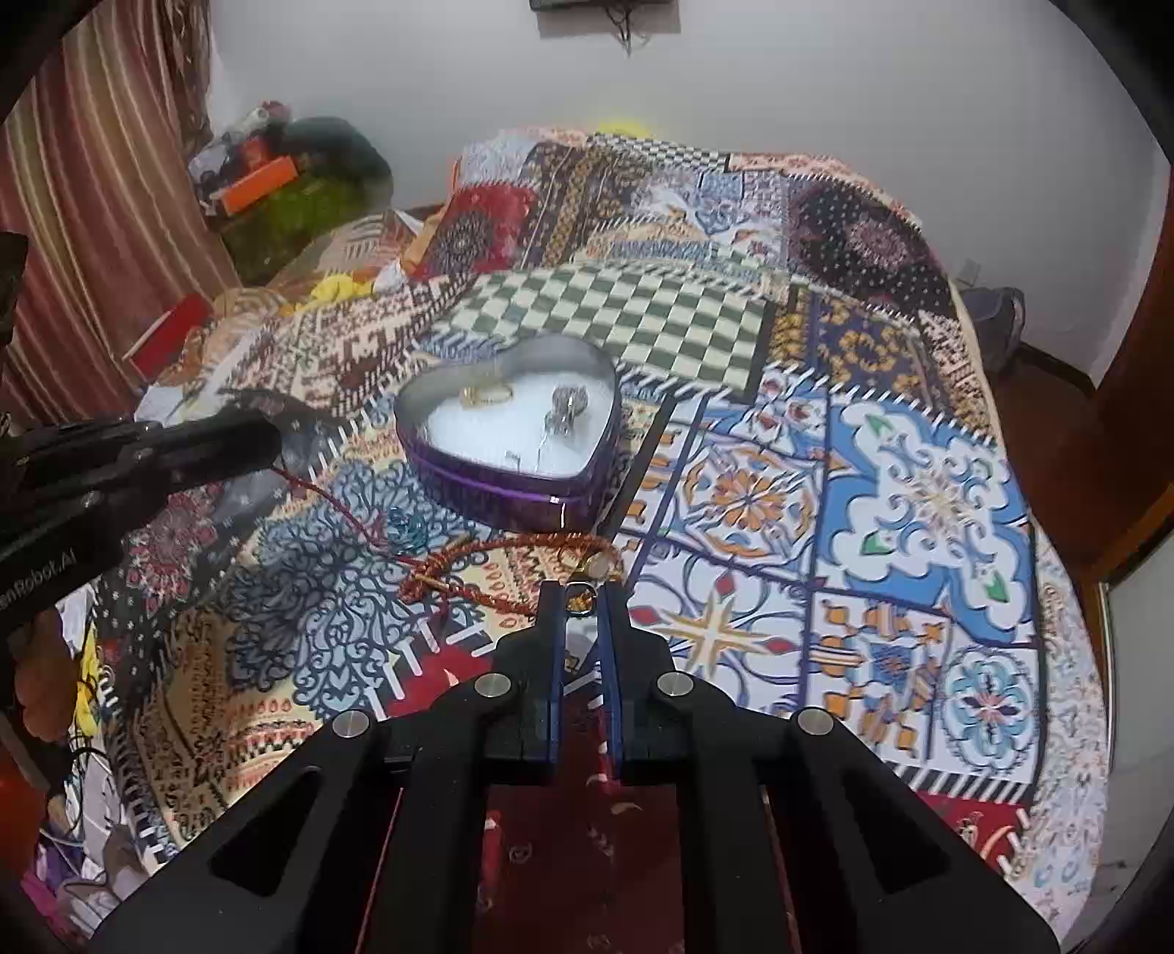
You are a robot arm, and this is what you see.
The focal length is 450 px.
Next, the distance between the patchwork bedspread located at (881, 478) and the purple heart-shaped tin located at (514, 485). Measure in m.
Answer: 0.171
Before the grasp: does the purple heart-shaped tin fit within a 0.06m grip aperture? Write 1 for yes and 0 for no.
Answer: 0
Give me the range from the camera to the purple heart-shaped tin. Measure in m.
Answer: 0.158
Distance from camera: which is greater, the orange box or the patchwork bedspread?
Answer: orange box
